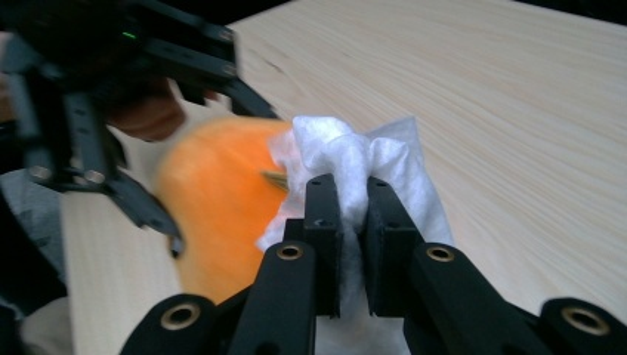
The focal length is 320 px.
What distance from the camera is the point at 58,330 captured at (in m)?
0.29

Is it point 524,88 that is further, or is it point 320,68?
point 320,68

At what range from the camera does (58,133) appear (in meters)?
0.15

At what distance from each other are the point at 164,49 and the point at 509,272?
23.7 cm

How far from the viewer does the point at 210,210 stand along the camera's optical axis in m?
0.13

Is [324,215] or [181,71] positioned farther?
[181,71]

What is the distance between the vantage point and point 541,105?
0.29 metres

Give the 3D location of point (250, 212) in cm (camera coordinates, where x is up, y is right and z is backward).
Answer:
(-1.3, -2.4, -12.3)

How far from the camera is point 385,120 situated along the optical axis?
0.997 ft

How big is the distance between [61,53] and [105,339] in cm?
16.6

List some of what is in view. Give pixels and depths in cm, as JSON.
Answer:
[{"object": "crumpled white wipe", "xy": [355, 167], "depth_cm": 9.7}]

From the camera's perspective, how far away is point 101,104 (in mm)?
167

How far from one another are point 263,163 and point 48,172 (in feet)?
0.31

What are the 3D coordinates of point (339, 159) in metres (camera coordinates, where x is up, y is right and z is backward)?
(0.006, 0.008, -0.100)

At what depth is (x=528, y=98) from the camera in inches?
11.73

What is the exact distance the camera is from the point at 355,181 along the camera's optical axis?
94 mm

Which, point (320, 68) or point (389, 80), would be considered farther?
point (320, 68)

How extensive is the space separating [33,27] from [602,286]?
1.039 ft
